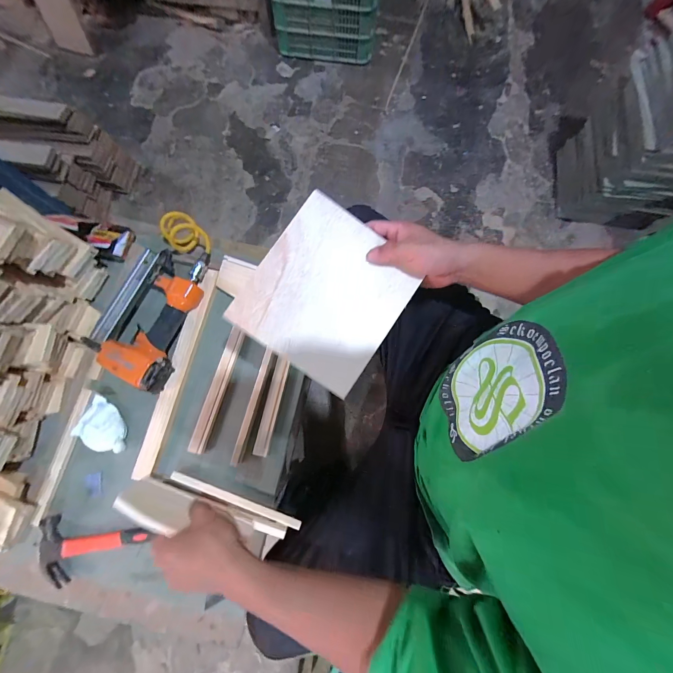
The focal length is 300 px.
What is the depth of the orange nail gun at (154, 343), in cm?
53.2
